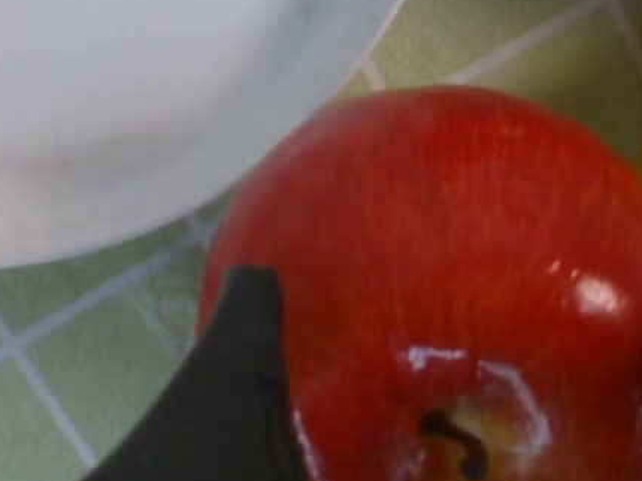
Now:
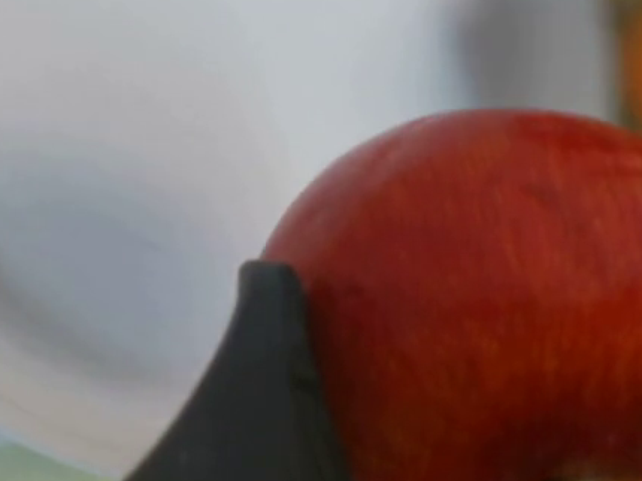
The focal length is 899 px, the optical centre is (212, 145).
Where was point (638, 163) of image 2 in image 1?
moved
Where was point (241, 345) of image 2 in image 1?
on the gripper
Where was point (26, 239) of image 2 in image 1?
out of view
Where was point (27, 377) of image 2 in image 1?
out of view
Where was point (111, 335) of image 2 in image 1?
out of view
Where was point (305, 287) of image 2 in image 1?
on the gripper
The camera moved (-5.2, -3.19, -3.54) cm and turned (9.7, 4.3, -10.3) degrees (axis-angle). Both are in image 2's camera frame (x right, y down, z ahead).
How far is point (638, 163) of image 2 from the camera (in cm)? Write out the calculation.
Match in image 1: it moved, so can't triangulate
Depth: about 10.5 cm
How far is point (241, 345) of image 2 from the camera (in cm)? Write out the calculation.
Match in image 1: it moves with the camera, so can't triangulate
Depth: about 8.8 cm
